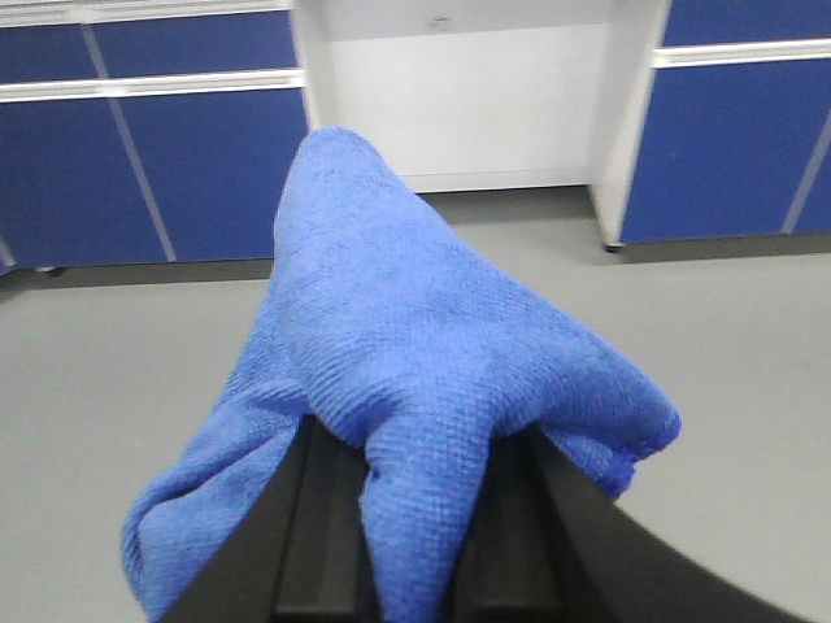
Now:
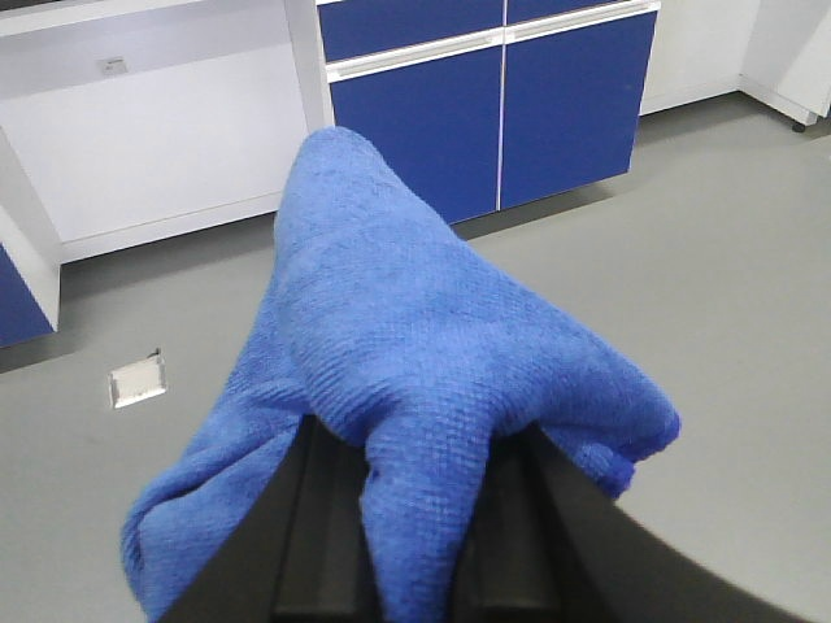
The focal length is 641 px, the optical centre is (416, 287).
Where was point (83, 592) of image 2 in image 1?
hidden
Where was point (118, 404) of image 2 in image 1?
hidden
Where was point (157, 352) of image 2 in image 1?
hidden
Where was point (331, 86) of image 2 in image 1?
[656, 72]
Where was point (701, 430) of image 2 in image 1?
out of view
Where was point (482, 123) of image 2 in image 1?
[804, 138]
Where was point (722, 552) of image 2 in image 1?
out of view
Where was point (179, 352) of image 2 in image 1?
hidden
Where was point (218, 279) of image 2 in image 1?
[474, 241]
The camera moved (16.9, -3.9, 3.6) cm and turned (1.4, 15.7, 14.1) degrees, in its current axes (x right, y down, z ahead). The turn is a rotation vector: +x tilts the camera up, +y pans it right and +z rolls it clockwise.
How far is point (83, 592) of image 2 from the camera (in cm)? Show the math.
Match in image 1: hidden, so can't triangulate
Estimated depth ≈ 105.2 cm
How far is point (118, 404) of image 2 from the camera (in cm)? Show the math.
Match in image 1: hidden, so can't triangulate
Estimated depth ≈ 136.1 cm
